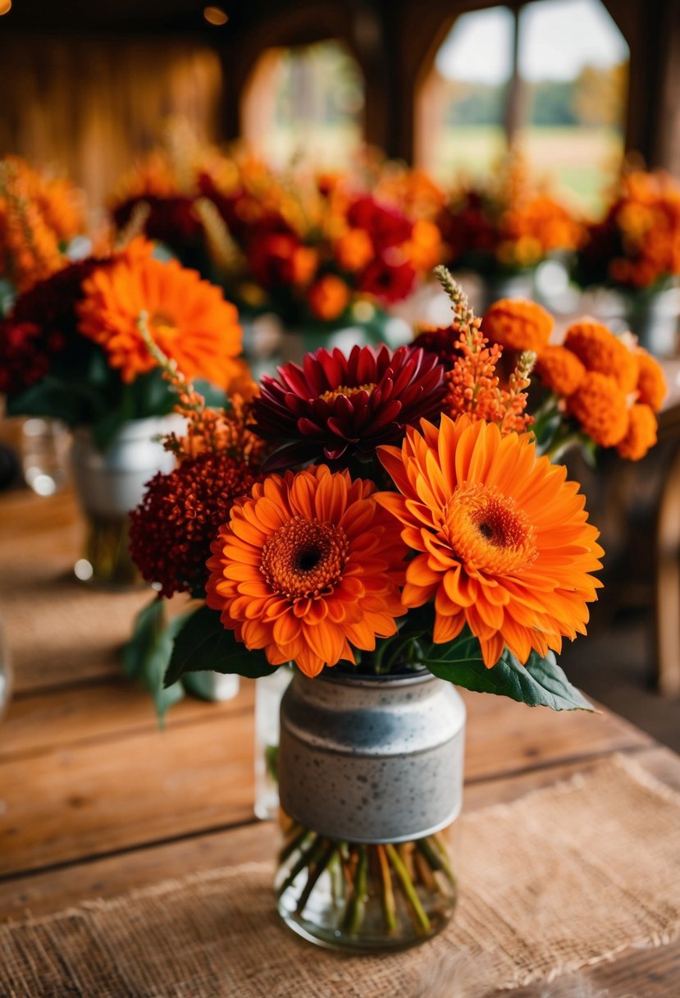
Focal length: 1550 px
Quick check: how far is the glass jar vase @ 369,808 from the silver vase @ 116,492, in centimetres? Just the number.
55.7

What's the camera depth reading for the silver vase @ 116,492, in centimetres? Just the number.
131.0

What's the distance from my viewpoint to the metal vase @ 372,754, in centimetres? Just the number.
81.5

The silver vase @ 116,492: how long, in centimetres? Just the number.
14.0

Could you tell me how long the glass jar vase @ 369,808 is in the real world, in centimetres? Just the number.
14.6

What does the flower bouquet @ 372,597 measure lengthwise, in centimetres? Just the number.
33.3

